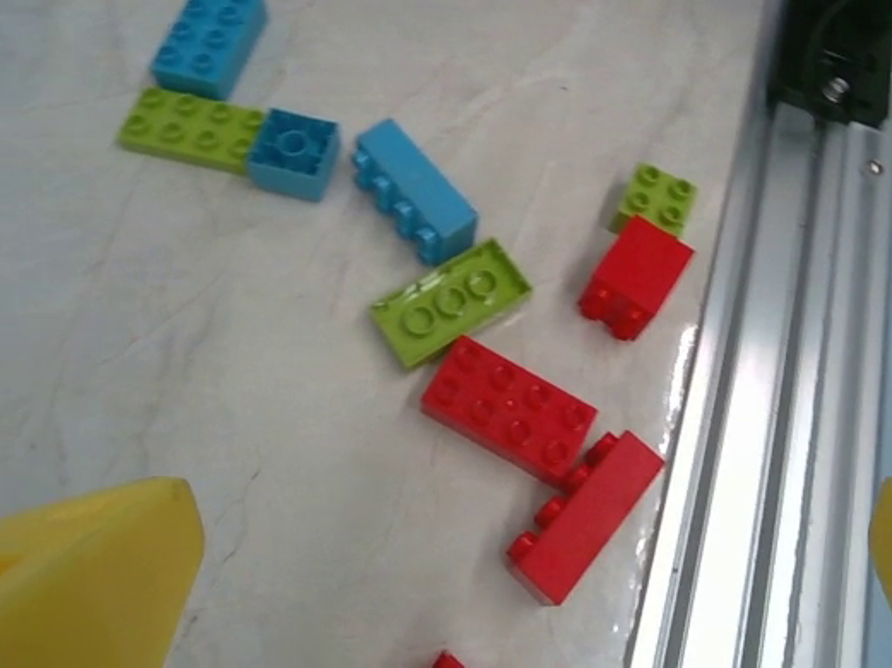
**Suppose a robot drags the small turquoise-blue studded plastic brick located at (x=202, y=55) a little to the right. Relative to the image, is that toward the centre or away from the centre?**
Toward the centre.

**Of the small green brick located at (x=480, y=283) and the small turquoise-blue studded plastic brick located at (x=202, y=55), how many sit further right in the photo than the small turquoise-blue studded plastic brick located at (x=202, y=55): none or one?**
One.

